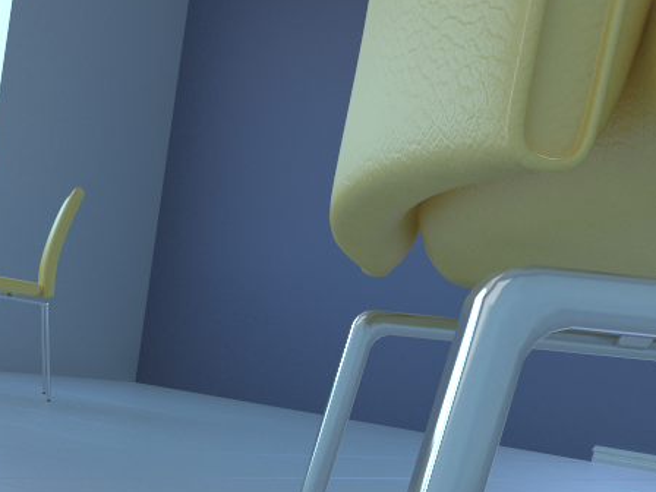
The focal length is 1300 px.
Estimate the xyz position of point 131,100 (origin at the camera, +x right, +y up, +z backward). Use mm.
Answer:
(-912, 675, -6257)

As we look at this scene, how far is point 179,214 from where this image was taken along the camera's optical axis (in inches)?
249

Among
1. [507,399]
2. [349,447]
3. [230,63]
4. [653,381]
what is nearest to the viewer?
[507,399]

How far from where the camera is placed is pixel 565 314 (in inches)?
8.2

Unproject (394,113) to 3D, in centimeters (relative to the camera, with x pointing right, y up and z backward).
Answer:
(1, 3, -28)

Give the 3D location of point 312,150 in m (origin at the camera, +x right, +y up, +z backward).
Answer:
(-0.06, 0.42, -5.86)

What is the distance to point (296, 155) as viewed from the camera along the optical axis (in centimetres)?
591

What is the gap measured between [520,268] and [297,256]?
562 centimetres

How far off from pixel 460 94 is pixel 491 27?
1cm

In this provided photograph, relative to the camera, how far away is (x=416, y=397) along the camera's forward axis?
5303mm

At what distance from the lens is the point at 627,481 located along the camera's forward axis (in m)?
4.01

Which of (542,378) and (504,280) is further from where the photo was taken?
(542,378)

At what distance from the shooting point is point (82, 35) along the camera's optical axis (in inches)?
237

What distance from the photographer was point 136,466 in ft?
8.83

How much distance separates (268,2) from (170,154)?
88 cm

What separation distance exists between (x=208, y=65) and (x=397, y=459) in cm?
310

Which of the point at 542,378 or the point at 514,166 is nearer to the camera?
the point at 514,166

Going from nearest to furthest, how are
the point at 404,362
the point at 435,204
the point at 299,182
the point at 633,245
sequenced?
1. the point at 633,245
2. the point at 435,204
3. the point at 404,362
4. the point at 299,182

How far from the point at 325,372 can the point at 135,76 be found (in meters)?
1.73

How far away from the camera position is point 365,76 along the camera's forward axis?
0.34 metres

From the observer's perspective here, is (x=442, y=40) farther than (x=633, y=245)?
No

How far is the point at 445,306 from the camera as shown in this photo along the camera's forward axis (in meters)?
5.28

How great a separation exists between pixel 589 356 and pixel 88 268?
246cm
